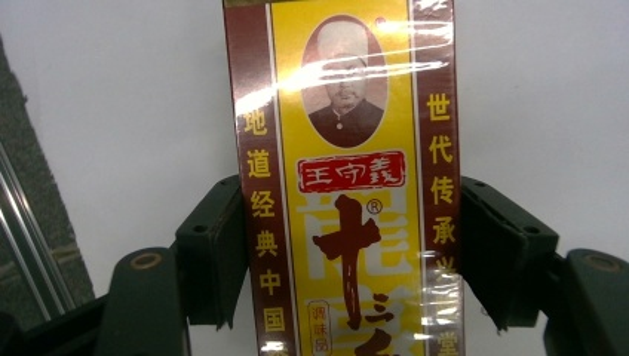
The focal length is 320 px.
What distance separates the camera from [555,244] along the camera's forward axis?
0.206 ft

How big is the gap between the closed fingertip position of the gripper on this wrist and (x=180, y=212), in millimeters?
57

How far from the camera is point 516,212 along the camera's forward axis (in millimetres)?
72

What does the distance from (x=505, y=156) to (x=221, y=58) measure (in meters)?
0.101

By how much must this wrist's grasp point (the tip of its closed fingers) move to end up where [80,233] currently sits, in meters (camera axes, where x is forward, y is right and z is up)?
(0.003, -0.095, -0.013)

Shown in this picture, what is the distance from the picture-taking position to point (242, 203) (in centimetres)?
7.8

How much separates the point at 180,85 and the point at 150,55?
14 mm

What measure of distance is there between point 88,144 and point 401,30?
10.9cm

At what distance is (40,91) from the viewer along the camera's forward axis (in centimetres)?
11.1

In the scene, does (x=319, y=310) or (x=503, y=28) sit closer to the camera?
(x=319, y=310)

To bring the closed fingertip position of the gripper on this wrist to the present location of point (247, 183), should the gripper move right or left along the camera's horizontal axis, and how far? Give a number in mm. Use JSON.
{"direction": "left", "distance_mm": 26}

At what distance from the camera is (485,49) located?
104 mm

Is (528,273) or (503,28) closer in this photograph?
(528,273)

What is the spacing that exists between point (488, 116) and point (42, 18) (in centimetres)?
15.4

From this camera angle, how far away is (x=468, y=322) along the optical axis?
0.109m

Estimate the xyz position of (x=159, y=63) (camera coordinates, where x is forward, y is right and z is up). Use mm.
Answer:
(109, -53, 39)

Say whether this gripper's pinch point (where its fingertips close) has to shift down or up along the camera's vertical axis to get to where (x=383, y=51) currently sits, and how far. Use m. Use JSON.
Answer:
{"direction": "up", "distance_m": 0.035}

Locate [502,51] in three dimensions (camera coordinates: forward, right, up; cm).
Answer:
(10.4, 6.1, 4.1)

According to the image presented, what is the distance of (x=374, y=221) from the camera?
77mm

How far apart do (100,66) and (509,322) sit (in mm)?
140

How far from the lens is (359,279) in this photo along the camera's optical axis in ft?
0.258

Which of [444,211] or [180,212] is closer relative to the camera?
[444,211]

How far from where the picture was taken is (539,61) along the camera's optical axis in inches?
4.09

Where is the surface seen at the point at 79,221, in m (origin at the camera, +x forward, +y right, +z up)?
(0.116, -0.085, -0.016)

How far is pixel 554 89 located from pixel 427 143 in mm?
65
